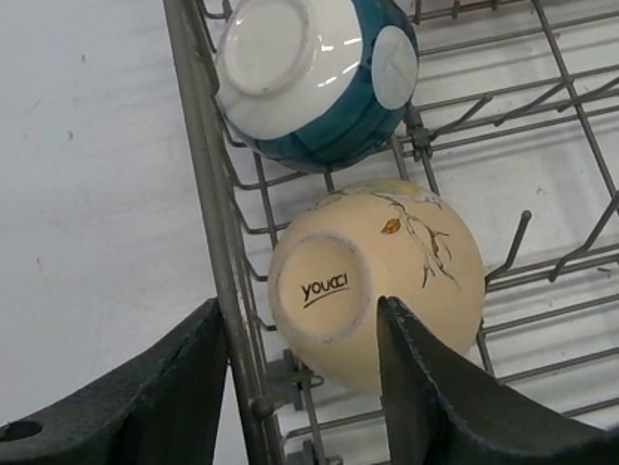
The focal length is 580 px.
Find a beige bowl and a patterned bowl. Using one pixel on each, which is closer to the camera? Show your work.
Beige bowl: pixel (375, 240), depth ≈ 26.0 cm
Patterned bowl: pixel (316, 63), depth ≈ 30.8 cm
Compare the depths: 26.0 < 30.8
Answer: beige bowl
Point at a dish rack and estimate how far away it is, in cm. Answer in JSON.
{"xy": [603, 99], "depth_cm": 40.4}
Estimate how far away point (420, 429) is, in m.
0.085
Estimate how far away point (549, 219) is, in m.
0.382
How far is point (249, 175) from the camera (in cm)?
39.7
